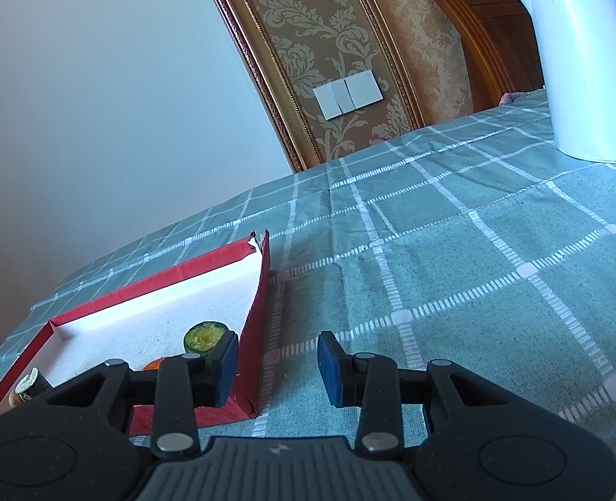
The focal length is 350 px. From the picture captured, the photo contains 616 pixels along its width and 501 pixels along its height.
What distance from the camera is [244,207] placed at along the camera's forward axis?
1.895ft

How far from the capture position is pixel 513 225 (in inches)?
9.49

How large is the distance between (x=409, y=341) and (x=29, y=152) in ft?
3.49

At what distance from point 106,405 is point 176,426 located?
1.8cm

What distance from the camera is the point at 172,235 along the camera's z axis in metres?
0.62

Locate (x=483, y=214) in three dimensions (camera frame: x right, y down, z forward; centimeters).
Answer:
(15.2, -3.1, 27.4)

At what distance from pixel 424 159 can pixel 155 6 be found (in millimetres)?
791

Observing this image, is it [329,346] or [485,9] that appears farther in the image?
[485,9]

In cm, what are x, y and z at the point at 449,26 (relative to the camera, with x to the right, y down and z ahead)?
(46.7, -70.9, 88.4)

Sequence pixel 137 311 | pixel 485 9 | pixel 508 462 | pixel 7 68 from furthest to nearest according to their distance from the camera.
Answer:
1. pixel 485 9
2. pixel 7 68
3. pixel 137 311
4. pixel 508 462

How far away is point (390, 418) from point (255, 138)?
0.88 metres

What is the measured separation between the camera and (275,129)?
0.81m

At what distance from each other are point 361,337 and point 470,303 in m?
0.07

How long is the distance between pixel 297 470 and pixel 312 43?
2.998 ft

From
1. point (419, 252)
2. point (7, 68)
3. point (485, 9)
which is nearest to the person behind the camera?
point (419, 252)

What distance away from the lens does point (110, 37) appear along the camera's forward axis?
27.26 inches

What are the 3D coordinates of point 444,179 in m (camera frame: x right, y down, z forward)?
(0.155, -0.080, 0.369)

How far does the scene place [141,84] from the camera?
2.497 ft

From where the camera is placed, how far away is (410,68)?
2.949 ft

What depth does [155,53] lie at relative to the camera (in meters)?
0.74

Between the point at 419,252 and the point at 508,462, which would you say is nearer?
the point at 508,462

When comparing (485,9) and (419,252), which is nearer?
(419,252)

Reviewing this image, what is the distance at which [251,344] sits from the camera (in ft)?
0.68
